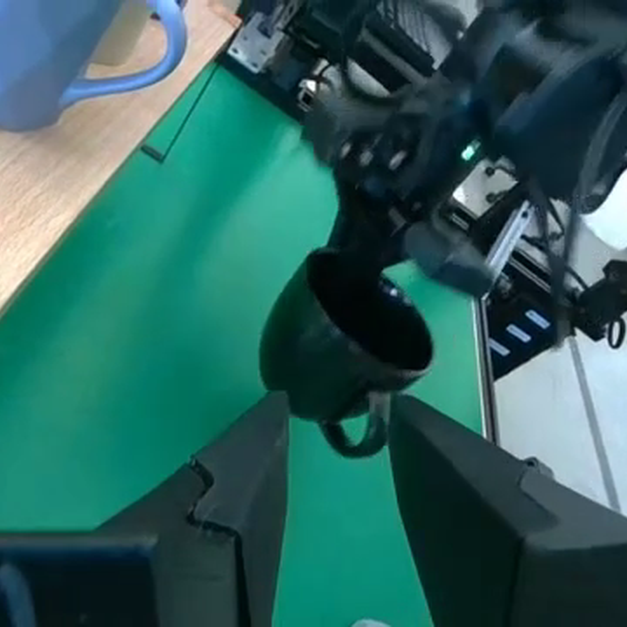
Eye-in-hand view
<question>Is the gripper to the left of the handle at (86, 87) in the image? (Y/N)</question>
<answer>N</answer>
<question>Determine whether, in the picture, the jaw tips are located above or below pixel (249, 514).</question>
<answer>above</answer>
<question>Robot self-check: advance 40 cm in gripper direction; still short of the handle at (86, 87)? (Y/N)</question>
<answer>N</answer>
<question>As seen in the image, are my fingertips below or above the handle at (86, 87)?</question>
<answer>below</answer>
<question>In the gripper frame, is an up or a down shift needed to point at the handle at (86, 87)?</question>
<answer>up</answer>
